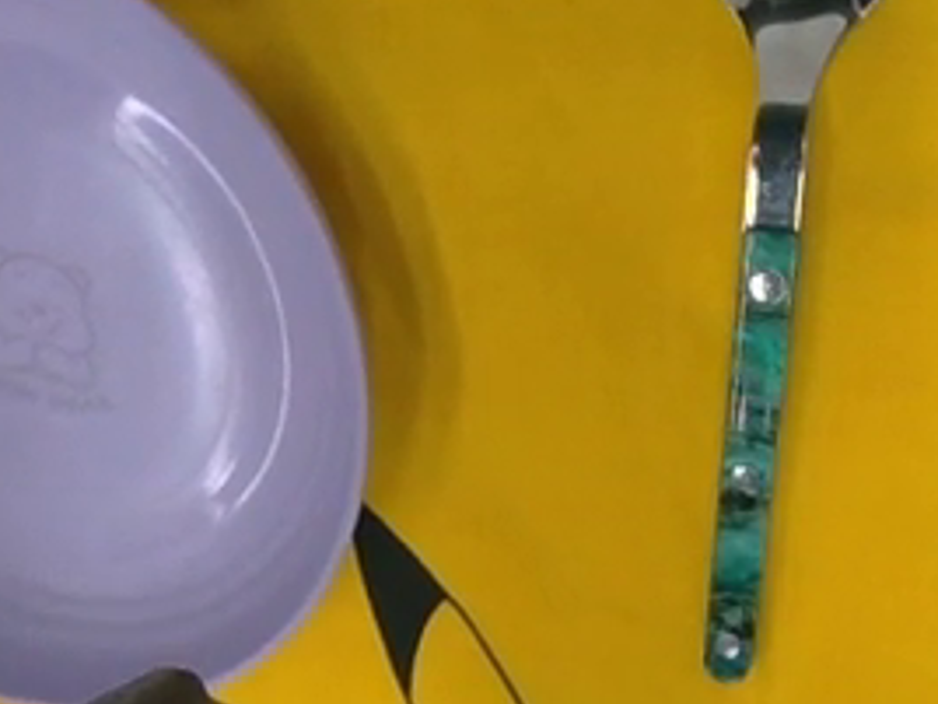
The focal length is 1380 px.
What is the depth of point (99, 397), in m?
0.346
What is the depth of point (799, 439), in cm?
31.5
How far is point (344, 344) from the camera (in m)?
0.304
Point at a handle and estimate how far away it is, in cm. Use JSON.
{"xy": [775, 155], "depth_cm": 28.4}
